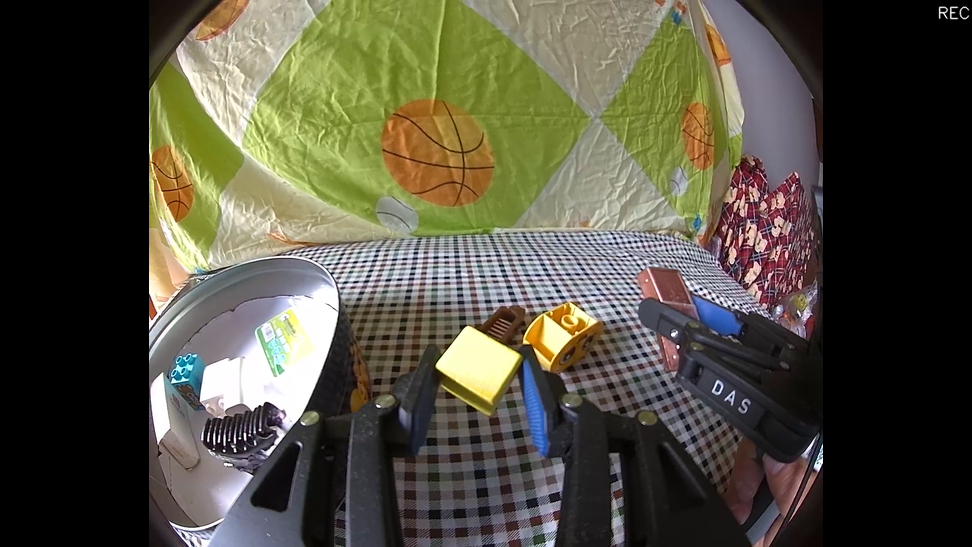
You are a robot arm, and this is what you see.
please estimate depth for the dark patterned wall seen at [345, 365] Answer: Its depth is about 12.5 centimeters.
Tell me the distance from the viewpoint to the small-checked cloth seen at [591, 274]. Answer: Approximately 32.2 centimeters.
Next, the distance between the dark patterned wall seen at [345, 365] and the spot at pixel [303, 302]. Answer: Close to 14.5 centimeters.
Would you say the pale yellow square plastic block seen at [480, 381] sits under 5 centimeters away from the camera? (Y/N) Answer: N.
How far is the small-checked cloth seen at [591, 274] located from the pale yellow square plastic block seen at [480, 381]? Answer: It's about 27.7 centimeters.
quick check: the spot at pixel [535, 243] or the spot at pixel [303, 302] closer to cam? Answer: The spot at pixel [303, 302] is closer.
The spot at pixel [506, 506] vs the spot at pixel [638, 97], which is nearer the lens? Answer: The spot at pixel [506, 506], it seems.
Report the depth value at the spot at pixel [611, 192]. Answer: Looks like 39.3 centimeters.
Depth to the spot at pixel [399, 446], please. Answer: Maybe 6.4 centimeters.
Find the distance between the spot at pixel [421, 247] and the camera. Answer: About 35.8 centimeters.
